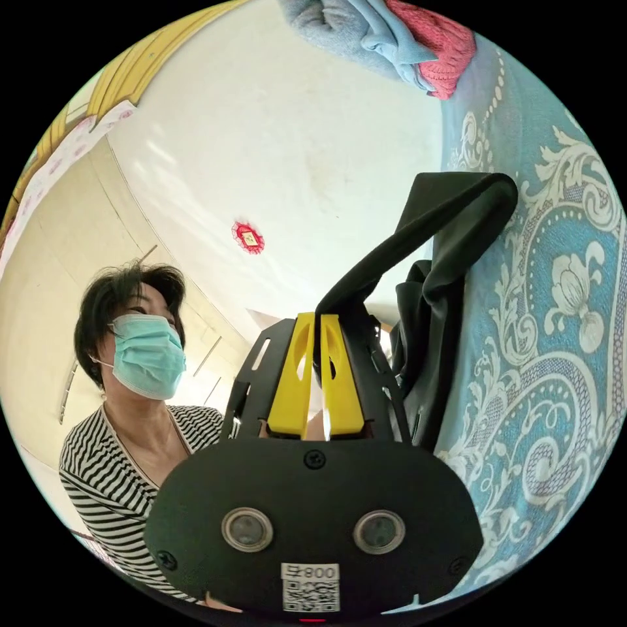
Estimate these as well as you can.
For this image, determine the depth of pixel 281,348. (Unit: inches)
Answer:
About 3.5 inches.
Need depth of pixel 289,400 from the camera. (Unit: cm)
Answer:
Somewhere near 6.7 centimetres.
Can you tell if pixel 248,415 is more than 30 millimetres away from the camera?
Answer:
yes
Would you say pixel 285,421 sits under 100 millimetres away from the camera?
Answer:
yes
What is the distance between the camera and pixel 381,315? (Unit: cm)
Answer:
131.4 centimetres, roughly.
